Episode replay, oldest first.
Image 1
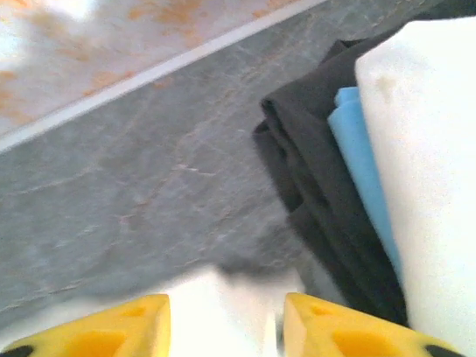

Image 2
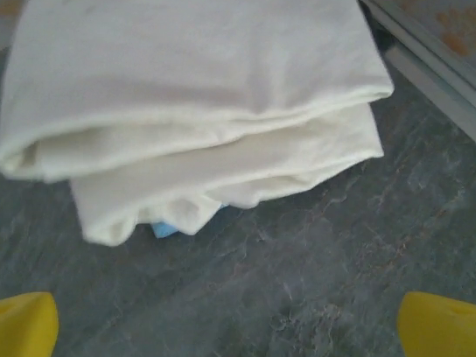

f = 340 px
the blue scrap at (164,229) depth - 0.228 m
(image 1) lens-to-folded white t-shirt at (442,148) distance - 0.116 m
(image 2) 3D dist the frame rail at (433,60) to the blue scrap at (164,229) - 0.281 m
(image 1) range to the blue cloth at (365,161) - 0.148 m
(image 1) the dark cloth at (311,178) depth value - 0.184 m
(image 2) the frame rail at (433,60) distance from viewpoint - 0.314 m
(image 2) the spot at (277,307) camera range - 0.229 m
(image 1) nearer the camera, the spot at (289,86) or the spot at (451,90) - The spot at (451,90)
